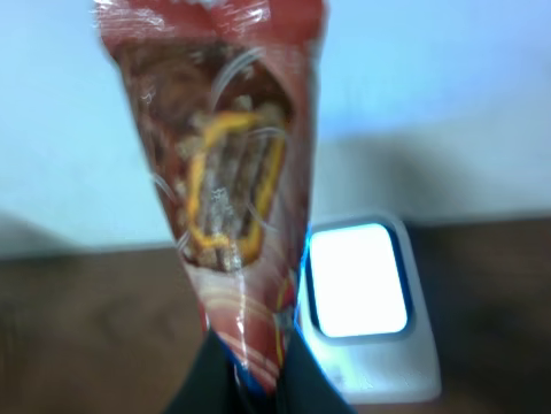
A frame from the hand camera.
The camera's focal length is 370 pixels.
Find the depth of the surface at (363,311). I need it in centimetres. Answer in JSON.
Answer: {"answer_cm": 27}
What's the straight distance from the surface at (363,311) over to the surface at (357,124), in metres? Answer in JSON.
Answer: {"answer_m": 0.14}
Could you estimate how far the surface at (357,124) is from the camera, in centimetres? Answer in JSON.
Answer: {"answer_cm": 30}
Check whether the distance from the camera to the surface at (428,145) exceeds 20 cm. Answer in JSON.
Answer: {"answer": true}
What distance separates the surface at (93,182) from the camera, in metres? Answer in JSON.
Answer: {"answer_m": 0.39}
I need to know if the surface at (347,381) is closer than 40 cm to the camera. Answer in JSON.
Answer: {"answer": true}
